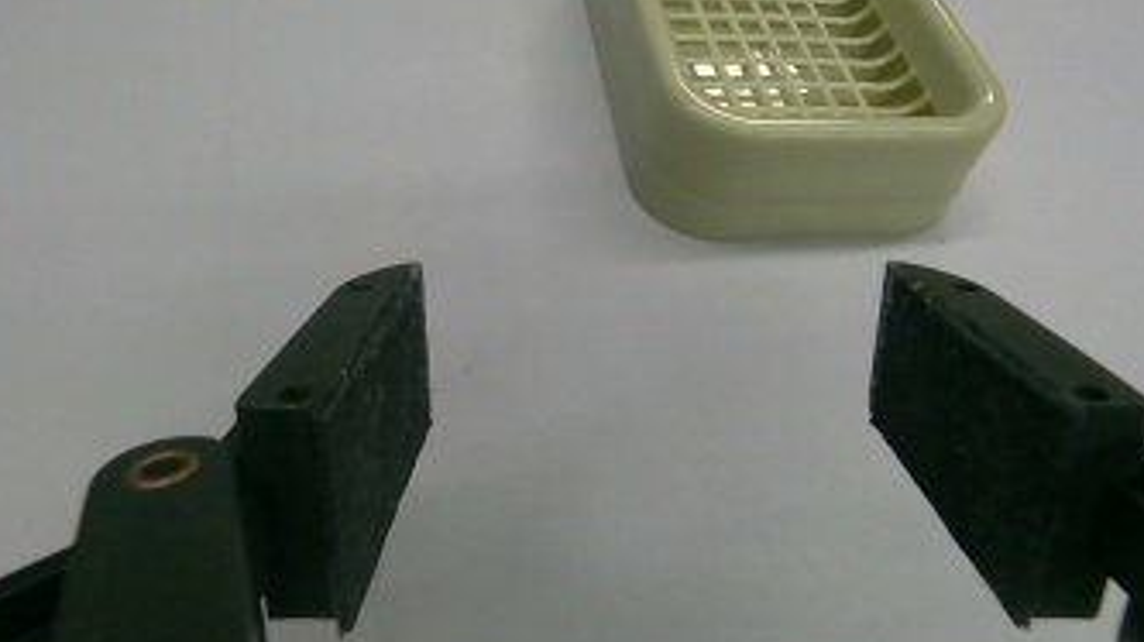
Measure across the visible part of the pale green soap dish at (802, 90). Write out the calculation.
Physical span ≈ 9.5 cm
Opposite edges: (599, 53), (977, 53)
Span in the image = 977 - 599 = 378 px
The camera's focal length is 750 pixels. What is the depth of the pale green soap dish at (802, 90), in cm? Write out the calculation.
Distance from the camera = focal length · physical span / span in the image = 750 · 9.5 / 378 = 18.8 cm
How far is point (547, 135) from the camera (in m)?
0.196
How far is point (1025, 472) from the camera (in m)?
0.073
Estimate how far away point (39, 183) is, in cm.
16.9
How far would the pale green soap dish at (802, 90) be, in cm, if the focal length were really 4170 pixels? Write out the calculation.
Distance from the camera = focal length · physical span / span in the image = 4170 · 9.5 / 378 = 104.8 cm
